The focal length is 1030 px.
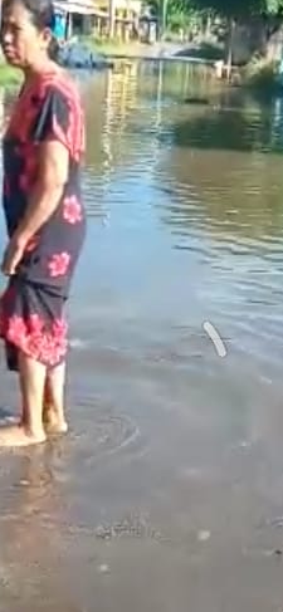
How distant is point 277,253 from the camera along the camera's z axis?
948 cm

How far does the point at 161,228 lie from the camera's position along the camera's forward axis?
1034 centimetres

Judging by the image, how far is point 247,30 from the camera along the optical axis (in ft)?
172

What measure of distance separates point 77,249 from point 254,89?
34221 millimetres

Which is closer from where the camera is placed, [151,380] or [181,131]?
[151,380]

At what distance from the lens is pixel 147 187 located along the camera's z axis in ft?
42.3

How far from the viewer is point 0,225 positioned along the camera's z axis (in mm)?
9772

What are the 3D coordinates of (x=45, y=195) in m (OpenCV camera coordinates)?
(-0.37, -0.43, 4.07)

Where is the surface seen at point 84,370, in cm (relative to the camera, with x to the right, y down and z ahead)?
(-32, 36, 576)

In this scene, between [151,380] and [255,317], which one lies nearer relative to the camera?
[151,380]

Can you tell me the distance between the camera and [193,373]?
582 cm

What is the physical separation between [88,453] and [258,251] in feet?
17.1

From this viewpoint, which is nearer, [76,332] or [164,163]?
[76,332]

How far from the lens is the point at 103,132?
1918 cm

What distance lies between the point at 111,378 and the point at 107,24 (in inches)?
2628

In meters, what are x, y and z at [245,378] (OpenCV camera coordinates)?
(0.59, 0.41, 5.81)

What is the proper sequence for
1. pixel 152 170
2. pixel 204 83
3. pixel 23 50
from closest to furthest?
1. pixel 23 50
2. pixel 152 170
3. pixel 204 83

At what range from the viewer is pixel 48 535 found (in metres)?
3.81

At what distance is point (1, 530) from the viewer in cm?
382

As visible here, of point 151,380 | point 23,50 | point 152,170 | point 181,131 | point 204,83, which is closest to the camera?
point 23,50

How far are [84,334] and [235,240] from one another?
12.5 ft

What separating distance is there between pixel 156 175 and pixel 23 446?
9.83m

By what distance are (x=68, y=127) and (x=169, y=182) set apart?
951 cm
